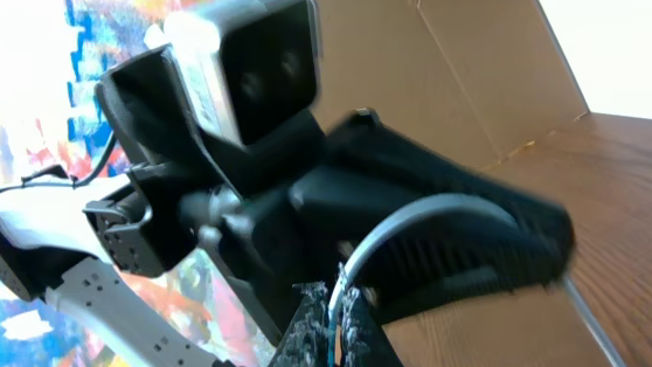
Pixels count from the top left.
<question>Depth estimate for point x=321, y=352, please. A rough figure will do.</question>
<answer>Approx. 0.06 metres.</answer>
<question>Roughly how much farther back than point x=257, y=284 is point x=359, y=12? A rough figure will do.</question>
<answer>Approx. 0.71 metres.</answer>
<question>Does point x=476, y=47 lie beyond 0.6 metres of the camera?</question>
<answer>Yes.</answer>
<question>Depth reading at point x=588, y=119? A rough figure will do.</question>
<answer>Approx. 0.84 metres.</answer>
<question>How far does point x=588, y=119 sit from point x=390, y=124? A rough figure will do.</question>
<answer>Approx. 0.44 metres.</answer>
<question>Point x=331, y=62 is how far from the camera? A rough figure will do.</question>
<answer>Approx. 0.88 metres.</answer>
